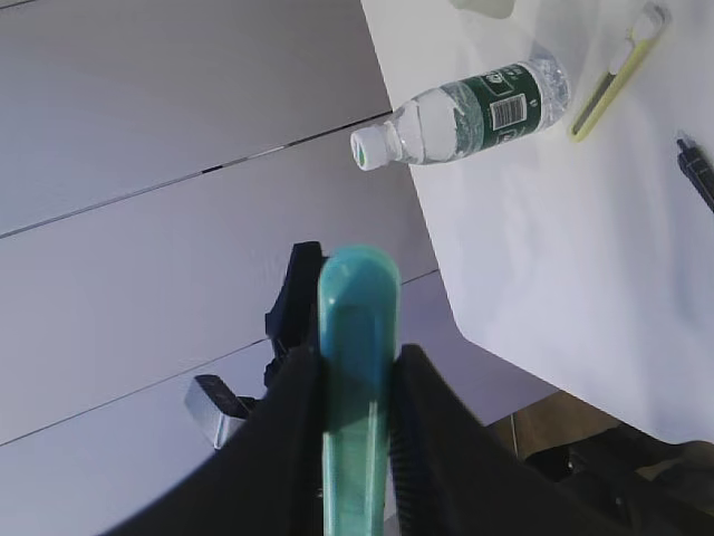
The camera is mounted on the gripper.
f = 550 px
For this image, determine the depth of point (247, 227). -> Around 112.8 centimetres
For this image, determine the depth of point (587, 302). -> Around 52.0 centimetres
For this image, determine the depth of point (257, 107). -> Around 111.2 centimetres
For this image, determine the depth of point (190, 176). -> Around 109.2 centimetres
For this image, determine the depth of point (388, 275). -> Around 10.3 centimetres
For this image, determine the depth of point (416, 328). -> Around 124.3 centimetres
